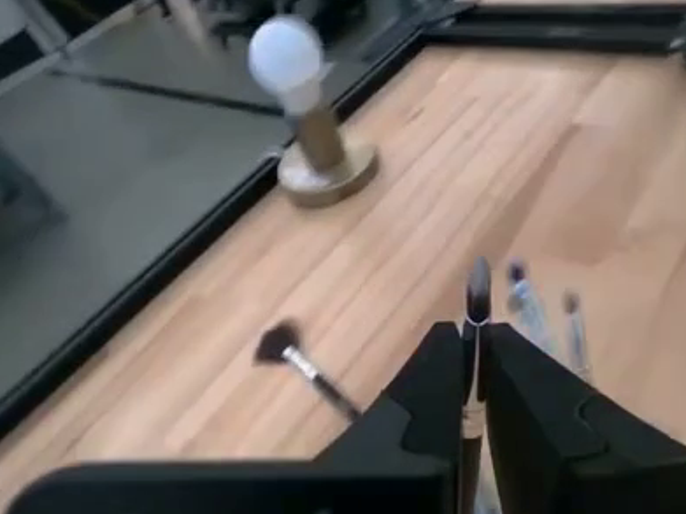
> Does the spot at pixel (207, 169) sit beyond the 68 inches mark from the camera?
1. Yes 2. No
1. Yes
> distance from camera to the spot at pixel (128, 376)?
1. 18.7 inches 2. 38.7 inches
1. 18.7 inches
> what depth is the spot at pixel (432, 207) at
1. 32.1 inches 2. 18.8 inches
2. 18.8 inches
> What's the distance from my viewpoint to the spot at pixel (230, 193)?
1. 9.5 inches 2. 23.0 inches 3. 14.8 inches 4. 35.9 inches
2. 23.0 inches
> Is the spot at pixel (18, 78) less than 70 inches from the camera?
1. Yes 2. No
2. No
